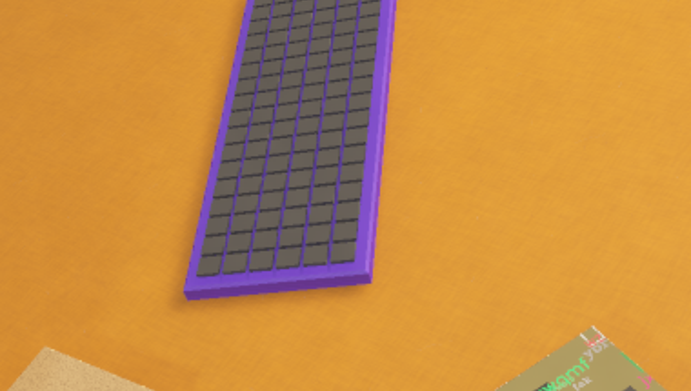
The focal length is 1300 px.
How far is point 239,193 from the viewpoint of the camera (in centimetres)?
93.3

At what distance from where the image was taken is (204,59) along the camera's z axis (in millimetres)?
1091

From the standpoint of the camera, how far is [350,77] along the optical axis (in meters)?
1.002

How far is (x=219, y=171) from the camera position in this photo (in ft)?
3.134

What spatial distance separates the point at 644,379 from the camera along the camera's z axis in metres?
0.715

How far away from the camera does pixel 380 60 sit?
1007 mm

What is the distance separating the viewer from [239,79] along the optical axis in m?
1.031
